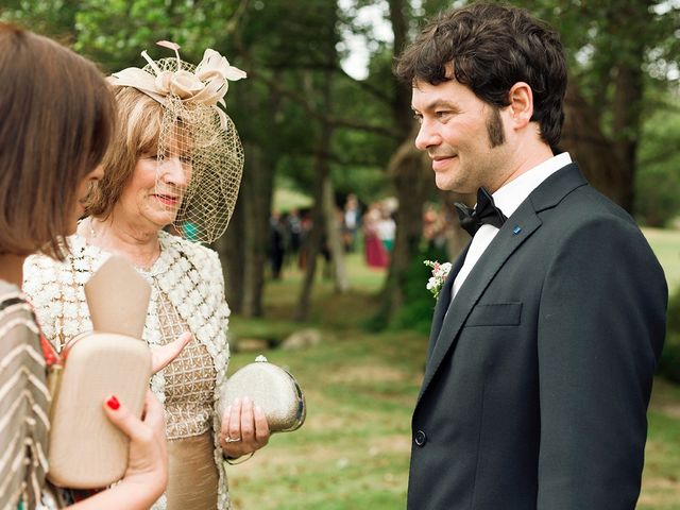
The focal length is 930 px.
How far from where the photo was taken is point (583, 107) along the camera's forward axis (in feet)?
36.2

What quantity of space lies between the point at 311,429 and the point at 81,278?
7477 mm

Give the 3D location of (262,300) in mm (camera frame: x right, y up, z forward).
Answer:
(-1949, -1143, 23594)

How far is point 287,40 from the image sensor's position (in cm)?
1656

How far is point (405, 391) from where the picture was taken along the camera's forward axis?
12.1 meters

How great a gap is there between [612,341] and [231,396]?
1.39m

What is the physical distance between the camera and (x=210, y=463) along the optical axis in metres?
3.24

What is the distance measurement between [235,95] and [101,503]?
16.6m

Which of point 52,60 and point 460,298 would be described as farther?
point 460,298

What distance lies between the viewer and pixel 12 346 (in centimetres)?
163

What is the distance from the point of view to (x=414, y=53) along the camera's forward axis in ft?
8.92

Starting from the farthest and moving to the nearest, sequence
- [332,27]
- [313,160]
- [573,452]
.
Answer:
[313,160], [332,27], [573,452]

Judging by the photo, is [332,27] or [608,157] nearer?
[608,157]

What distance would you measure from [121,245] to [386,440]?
6.82 m

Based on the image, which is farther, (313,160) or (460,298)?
(313,160)

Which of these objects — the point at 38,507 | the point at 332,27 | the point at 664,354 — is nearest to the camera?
the point at 38,507

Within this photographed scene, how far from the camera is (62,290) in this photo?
2945mm

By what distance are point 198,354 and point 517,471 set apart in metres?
1.27

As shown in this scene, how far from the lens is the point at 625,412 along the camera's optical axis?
2176mm

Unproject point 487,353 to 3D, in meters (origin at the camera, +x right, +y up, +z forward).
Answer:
(0.37, -0.25, 2.35)

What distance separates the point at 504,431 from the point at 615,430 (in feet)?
0.95

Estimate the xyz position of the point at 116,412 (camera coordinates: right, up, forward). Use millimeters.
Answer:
(-416, -293, 1732)

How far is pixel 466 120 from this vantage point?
2611mm
